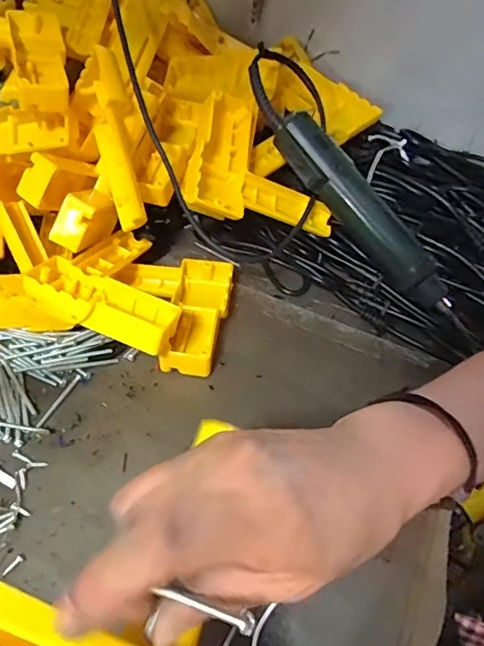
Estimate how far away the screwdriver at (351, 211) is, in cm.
46.2
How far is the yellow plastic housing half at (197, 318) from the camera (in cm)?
44.1
